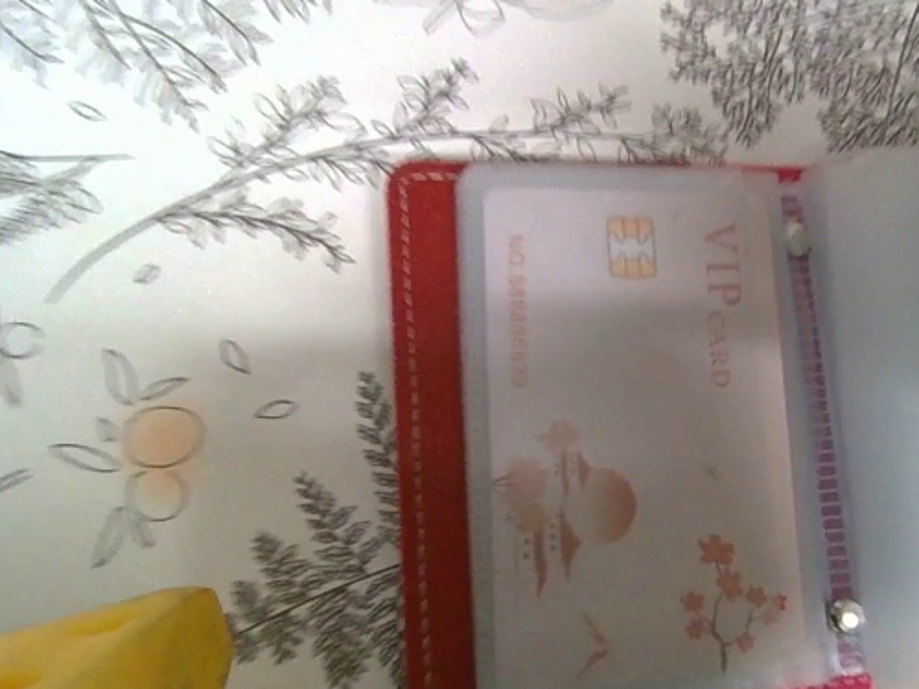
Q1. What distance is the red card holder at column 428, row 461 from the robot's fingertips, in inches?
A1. About 1.8 in.

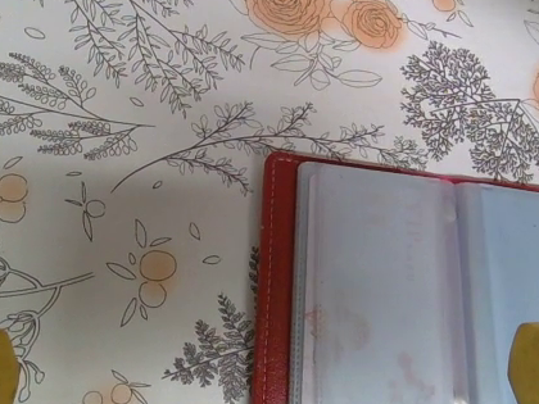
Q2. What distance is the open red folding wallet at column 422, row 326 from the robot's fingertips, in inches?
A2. About 4.5 in.

